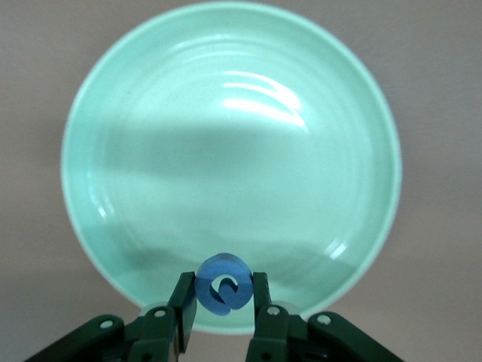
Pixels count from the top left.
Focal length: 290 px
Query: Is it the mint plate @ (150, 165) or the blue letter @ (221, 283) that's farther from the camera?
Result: The mint plate sits farther back.
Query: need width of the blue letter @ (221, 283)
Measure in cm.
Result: 2.9cm, roughly.
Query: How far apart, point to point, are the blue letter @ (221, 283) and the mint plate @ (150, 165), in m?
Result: Looks like 0.093m.
